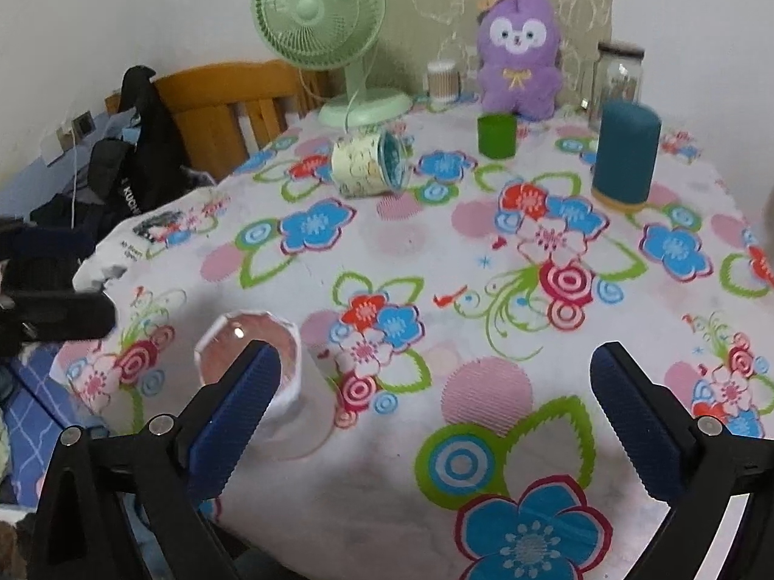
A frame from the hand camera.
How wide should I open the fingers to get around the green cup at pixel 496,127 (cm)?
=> 4.7 centimetres
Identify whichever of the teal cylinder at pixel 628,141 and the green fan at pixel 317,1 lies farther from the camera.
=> The green fan
